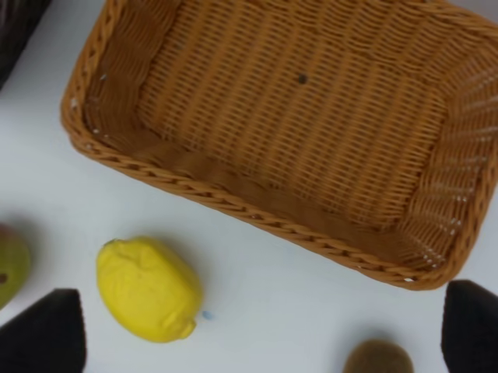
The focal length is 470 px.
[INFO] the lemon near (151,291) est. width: 6.1 centimetres.
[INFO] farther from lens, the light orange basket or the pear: The light orange basket.
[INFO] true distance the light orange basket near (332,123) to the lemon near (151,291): 20.1 centimetres.
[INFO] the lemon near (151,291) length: 9.3 centimetres.
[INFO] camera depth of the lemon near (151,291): 34.0 centimetres.
